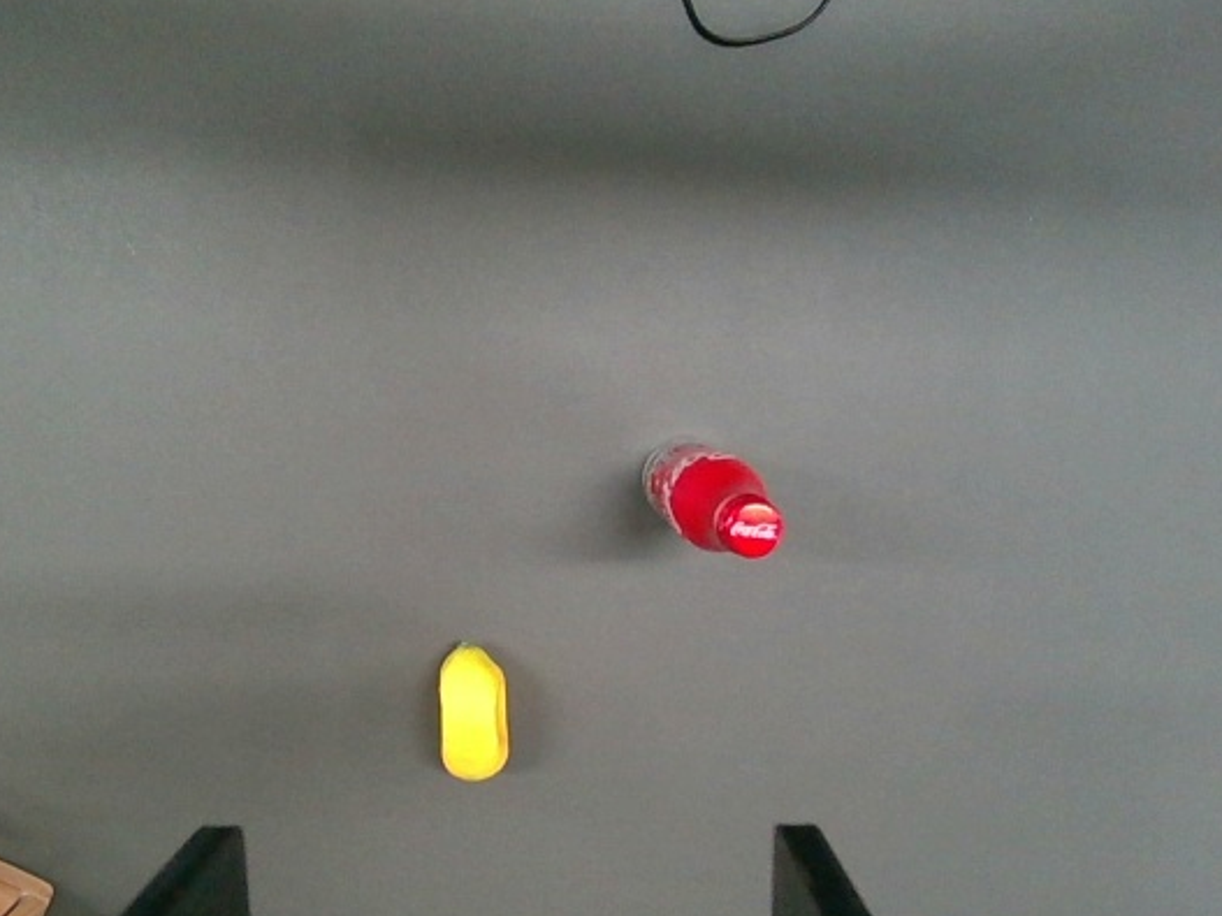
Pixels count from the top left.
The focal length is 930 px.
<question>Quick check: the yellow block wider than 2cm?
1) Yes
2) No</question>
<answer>1</answer>
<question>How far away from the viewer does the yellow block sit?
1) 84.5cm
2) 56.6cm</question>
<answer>2</answer>
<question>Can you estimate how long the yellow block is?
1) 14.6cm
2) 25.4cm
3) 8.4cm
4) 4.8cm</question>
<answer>3</answer>
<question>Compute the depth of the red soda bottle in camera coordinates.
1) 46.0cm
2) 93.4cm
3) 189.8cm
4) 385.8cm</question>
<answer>1</answer>
